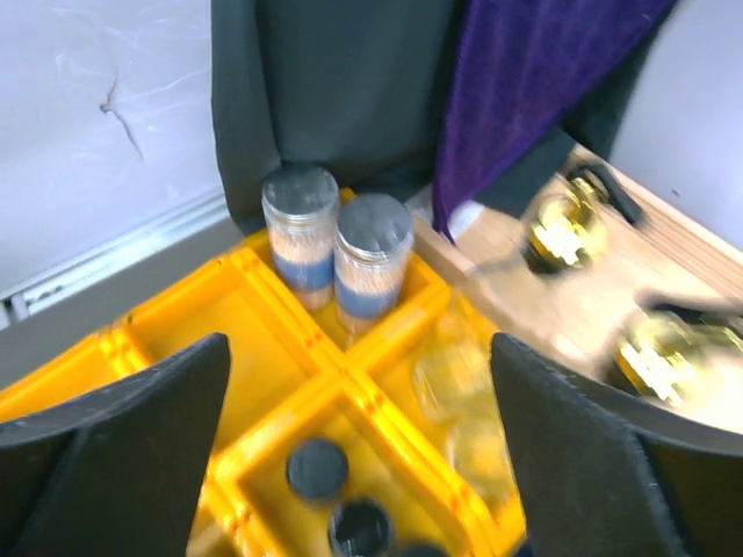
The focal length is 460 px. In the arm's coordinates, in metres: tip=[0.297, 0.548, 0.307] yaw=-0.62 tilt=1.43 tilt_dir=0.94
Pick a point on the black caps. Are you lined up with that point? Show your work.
Black caps: pixel (319, 470)
Where the gripper would land if it went straight down: (341, 454)
Offset right in the picture ≈ -0.014 m
Offset up in the picture ≈ -0.010 m
Picture right, in the arm's axes = (cos(yaw), sin(yaw)) = (cos(-0.62), sin(-0.62)) = (0.814, -0.581)
Picture up, in the arm's axes = (-sin(yaw), cos(yaw)) = (0.581, 0.814)
Move = offset right * picture right + offset up * picture up = -0.014 * (0.814, -0.581) + (-0.010) * (0.581, 0.814) = (-0.017, 0.000) m
Target = tip + move = (0.297, 0.548) + (-0.017, 0.000) = (0.280, 0.548) m
Distance to move = sqrt((-0.017)^2 + 0.000^2) = 0.017 m
Lined up (within 0.02 m)? 0.017 < 0.02, so yes
